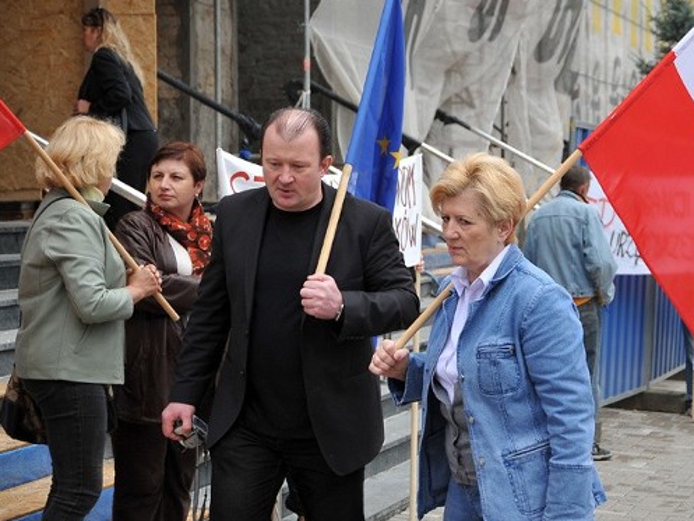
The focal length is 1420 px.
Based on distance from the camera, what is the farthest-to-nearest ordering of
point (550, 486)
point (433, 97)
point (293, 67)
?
1. point (293, 67)
2. point (433, 97)
3. point (550, 486)

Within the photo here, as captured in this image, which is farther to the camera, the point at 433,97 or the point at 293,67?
the point at 293,67

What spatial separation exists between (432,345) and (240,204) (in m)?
0.87

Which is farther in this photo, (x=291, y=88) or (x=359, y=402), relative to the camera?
(x=291, y=88)

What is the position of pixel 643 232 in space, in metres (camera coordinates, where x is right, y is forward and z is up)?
(1.07, 5.12, 0.10)

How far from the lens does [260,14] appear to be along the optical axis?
688 inches

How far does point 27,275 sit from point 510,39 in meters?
11.4

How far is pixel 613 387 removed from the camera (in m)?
12.0

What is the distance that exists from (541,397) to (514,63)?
1377 cm

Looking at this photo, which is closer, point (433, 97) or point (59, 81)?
point (59, 81)

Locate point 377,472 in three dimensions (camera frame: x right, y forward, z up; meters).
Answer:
(0.19, 8.59, -1.28)

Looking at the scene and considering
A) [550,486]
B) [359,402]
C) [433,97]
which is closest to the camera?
[550,486]

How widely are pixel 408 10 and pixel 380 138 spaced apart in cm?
848

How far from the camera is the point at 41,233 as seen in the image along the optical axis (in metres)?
5.16

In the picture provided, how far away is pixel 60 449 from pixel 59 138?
3.75 ft

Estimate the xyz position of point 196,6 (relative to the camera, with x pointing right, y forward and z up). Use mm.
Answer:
(-1525, 14398, 2569)

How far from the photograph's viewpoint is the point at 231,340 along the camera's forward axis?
457 cm

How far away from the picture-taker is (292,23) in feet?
57.5

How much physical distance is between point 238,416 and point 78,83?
248 inches

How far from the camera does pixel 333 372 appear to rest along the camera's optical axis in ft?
14.6

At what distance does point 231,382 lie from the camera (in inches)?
178

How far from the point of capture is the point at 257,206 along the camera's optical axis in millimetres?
4606

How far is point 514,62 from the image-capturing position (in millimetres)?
17198
